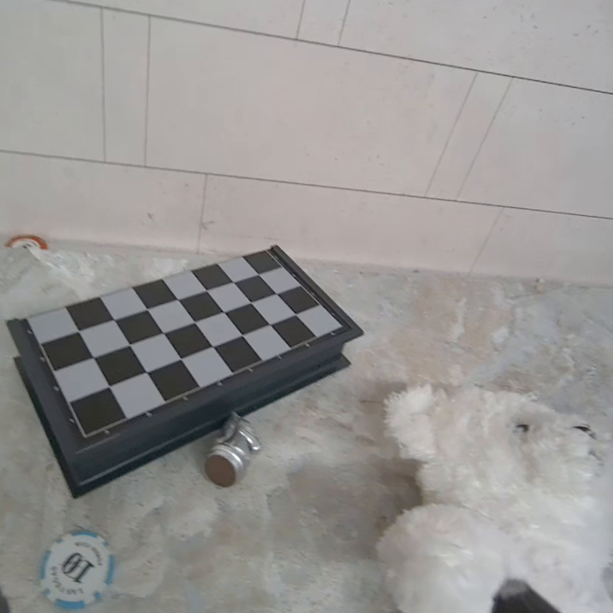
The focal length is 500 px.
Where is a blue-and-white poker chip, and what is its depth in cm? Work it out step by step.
Location: (77, 568)
Edge pixels: (41, 570), (112, 570)
Size in pixels = 112 − 41 = 71 px
Real size ≈ 4.0 cm
Distance = focal length × real size ÷ size in pixels = 500 × 4.0 ÷ 71 = 28.2 cm
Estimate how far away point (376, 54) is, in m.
0.439
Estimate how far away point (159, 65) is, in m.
0.423
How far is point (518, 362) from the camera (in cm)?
48.4
